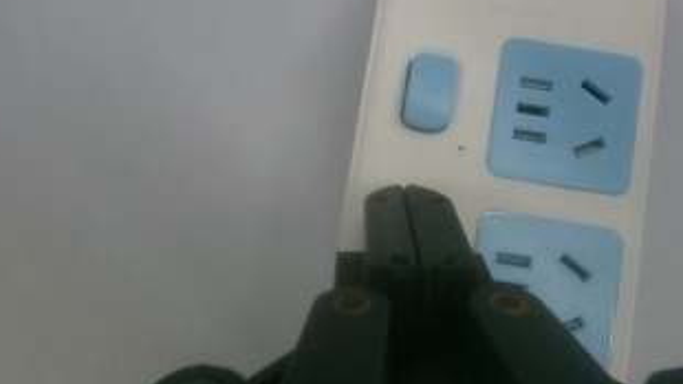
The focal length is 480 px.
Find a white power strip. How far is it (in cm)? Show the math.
Pixel: (507, 102)
Endpoints: (358, 124), (647, 157)
Apparent size = √((647 - 358)² + (157 - 124)²) = 291 px
True size ≈ 7.0 cm
Depth = focal length × true size / apparent size = 480 × 7.0 / 291 = 11.5 cm
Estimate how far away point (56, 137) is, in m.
0.144
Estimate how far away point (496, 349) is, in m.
0.061
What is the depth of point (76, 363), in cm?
13.8
